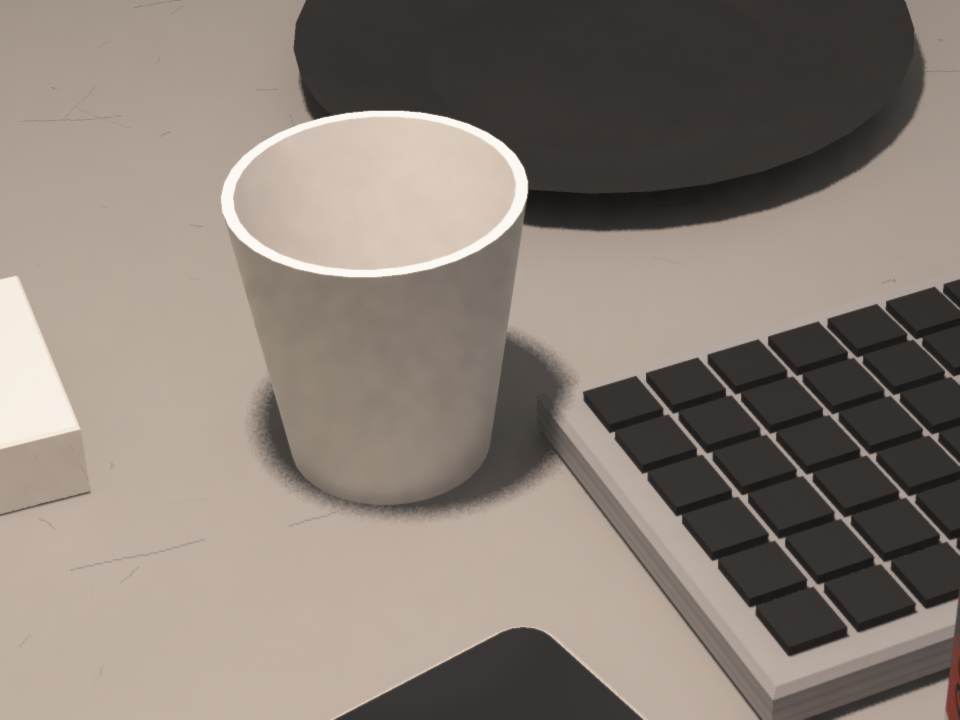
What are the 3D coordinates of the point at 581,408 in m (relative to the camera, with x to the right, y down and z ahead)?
(0.027, 0.013, 0.662)

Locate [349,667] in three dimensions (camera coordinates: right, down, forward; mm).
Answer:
(-32, 76, 604)

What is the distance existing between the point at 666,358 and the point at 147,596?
0.16 m

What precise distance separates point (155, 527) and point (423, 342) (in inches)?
3.68

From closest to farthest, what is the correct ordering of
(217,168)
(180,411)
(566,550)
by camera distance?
1. (566,550)
2. (180,411)
3. (217,168)

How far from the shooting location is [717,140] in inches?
30.77

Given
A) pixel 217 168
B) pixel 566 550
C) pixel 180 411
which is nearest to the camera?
pixel 566 550

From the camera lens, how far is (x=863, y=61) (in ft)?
2.65

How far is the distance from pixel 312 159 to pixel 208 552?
4.26 inches

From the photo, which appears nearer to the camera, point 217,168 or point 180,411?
point 180,411

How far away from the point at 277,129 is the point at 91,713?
27.1 centimetres

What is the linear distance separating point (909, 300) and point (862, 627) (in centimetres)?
13.5

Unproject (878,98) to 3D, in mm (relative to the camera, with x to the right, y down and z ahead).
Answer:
(127, -83, 781)

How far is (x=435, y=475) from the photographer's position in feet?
2.13

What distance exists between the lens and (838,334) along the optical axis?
683 millimetres

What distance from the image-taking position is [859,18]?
83.1 centimetres

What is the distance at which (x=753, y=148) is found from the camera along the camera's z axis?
767 mm

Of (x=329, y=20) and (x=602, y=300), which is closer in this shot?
(x=602, y=300)

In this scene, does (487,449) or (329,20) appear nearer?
(487,449)

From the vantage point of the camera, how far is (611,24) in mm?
852

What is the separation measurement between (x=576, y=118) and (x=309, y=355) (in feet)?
0.69

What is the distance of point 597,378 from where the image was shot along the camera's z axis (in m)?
0.67

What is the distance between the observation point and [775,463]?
0.64m
